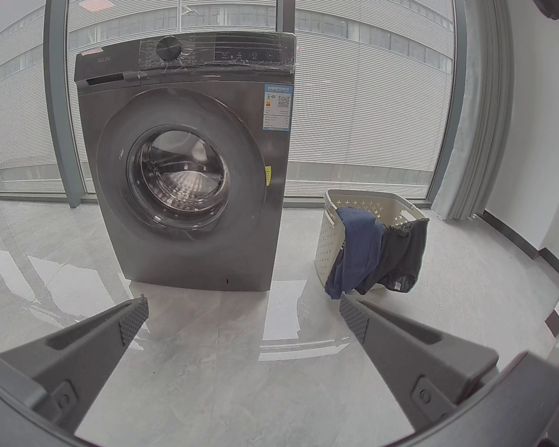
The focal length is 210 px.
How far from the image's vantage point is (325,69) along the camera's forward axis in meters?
1.06

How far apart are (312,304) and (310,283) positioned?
4.27 inches

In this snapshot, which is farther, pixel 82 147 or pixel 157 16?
pixel 82 147

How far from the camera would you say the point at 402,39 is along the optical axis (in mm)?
999

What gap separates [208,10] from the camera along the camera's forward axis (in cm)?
71.9

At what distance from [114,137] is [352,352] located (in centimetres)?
96.2

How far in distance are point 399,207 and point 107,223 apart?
3.791 ft

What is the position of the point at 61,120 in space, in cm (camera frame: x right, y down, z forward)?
(-140.0, -64.6, 76.0)

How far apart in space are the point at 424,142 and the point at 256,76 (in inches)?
65.88

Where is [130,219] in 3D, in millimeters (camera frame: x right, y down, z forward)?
(-466, -3, 543)

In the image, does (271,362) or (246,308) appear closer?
(271,362)

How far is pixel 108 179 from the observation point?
440 millimetres

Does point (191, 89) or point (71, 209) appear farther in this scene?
point (71, 209)

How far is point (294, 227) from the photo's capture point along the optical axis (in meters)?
1.23

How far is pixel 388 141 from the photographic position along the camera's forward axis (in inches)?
54.83

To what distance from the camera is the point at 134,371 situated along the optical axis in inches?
17.41

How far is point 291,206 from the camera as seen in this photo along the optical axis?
1.43 metres
